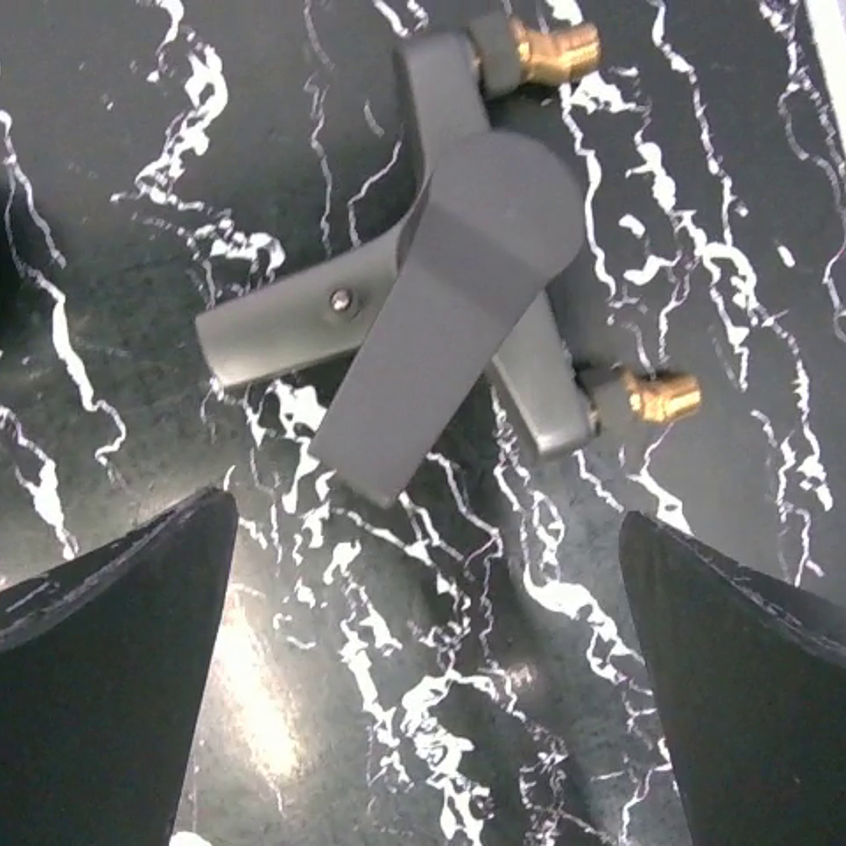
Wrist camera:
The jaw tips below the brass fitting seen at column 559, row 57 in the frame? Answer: yes
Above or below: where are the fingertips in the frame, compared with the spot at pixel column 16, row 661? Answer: above
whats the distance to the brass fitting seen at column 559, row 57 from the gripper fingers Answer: 20.9 cm
